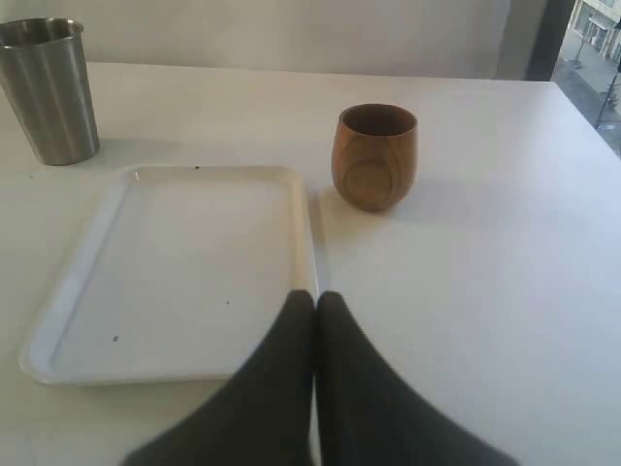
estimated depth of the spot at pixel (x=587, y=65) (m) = 2.403
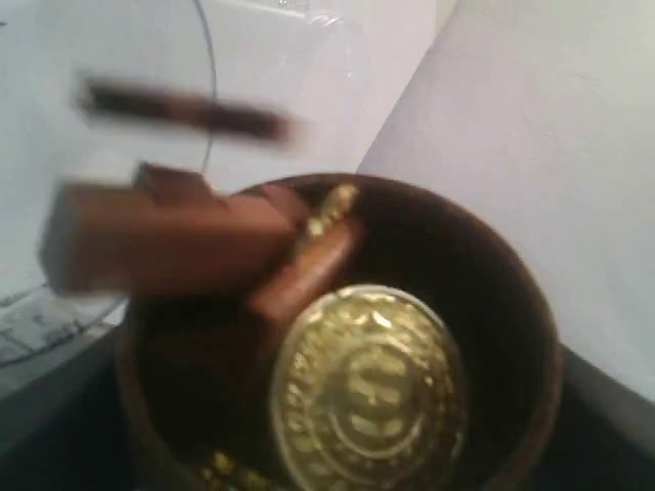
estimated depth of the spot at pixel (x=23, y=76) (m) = 0.237
